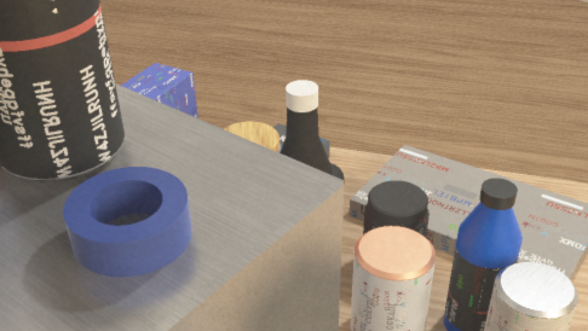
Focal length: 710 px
What's the distance to the bottle at (482, 259) from the camera position? A rough figure will do. -> Roughly 646 mm.
What's the distance to the spot at (549, 273) from the camera position? A rough figure will do. -> Roughly 616 mm.
What's the distance to the can at (391, 289) from the camera position? A rough figure will do. -> Roughly 641 mm.
What's the distance to the spot at (243, 129) from the camera position? A rough figure will do. -> Roughly 857 mm.
What's the distance to the spot at (52, 3) from the camera position? A rough figure will do. -> Roughly 300 mm.
What's the distance to the spot at (195, 176) from the camera position? A rough figure will do. -> Roughly 350 mm.
